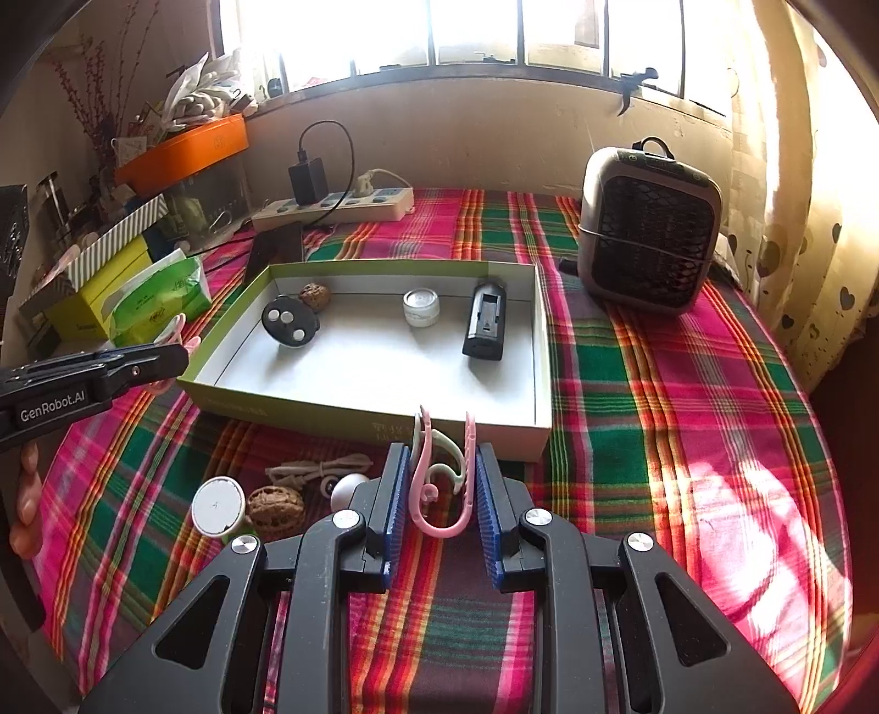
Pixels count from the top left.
Would it be false to say the grey desktop fan is to the left of the white lid from the camera's view? -> yes
Splitting the image with a vertical line between the black rectangular battery block at [487, 322] and the grey desktop fan, is the grey desktop fan in the left or right part? -> right
To swap the black rectangular battery block at [487, 322] and the round white disc, which way should someone at the camera slide the black rectangular battery block at [487, 322], left or right? -> left
A person stands in front of the camera, facing it. Which of their hands, right or left, is farther from the round white disc? -> left
If a portrait-mode effect kept the foreground crisp and blurred the background, which of the round white disc or the white lid would end up sharper? -> the round white disc
If pixel rows were numbered from the bottom of the photo upward, which of the brown walnut or the round white disc would sit on a lower-numbered row? -> the round white disc
